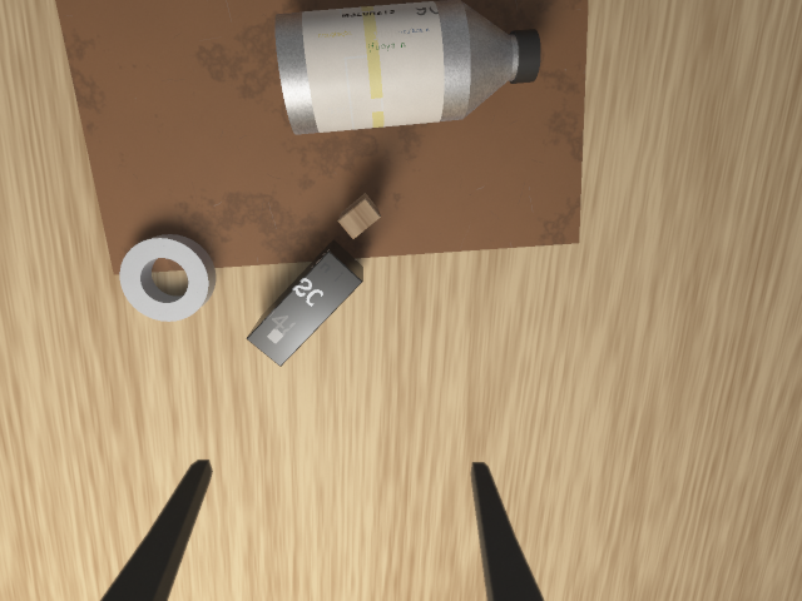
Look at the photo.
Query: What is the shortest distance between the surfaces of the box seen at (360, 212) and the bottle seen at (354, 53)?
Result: 41 millimeters
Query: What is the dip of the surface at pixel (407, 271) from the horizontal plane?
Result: 0 deg
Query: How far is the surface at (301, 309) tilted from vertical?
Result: 90 deg
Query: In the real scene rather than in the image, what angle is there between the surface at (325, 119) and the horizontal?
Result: 57 deg
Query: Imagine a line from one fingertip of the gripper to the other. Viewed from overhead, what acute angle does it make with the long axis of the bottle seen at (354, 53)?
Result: 6 deg
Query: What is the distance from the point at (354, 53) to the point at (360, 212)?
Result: 88 millimeters
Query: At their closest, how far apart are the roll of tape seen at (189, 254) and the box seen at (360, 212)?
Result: 100 millimeters
